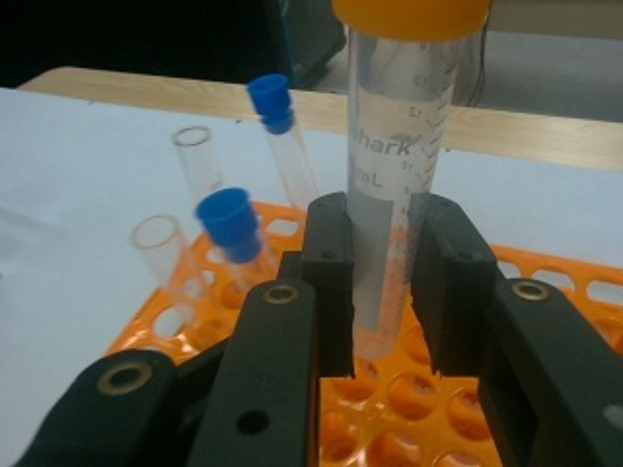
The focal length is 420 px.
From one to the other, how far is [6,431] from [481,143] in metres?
0.381

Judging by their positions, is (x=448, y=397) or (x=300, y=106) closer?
(x=448, y=397)

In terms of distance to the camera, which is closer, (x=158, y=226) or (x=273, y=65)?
(x=158, y=226)

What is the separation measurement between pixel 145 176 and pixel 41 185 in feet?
0.309

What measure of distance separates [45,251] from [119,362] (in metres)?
0.310

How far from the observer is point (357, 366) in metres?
0.166

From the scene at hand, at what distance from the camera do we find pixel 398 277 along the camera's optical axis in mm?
93

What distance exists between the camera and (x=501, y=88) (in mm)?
1564

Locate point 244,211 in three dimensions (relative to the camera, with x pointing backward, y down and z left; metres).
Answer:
(-0.124, -0.006, 0.019)

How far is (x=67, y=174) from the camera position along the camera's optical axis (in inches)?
15.63

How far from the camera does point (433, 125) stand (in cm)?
6.7

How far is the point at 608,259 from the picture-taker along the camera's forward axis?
9.21 inches

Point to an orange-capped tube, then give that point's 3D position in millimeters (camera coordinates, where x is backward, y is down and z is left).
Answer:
[396,183], at (-74, -9, -15)

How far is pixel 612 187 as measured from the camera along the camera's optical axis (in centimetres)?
27.3

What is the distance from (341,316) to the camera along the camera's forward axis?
79 millimetres

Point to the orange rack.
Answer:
(610,300)

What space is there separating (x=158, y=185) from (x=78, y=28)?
984mm

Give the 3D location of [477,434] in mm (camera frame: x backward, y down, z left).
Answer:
(-140, 69, -57)

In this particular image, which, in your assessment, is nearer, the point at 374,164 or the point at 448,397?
the point at 374,164
